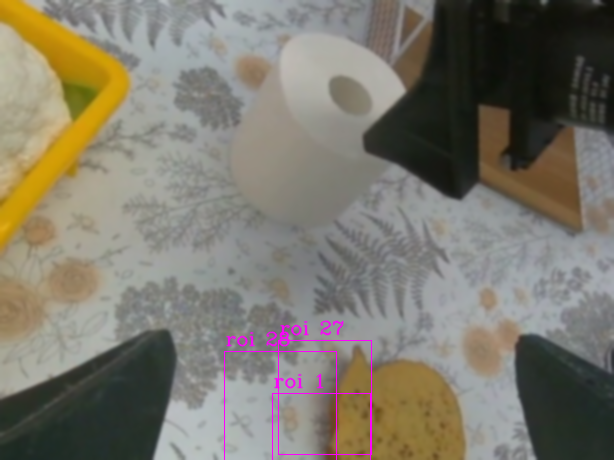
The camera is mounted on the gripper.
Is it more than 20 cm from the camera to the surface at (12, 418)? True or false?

false

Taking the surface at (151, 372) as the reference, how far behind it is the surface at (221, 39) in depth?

39.4 cm

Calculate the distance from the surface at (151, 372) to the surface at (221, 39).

44.3 cm

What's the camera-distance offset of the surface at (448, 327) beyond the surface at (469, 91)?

22.9 cm

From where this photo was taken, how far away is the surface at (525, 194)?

60.6 cm

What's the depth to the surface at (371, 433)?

38.9 cm

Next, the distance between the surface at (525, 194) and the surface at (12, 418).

58.9 cm

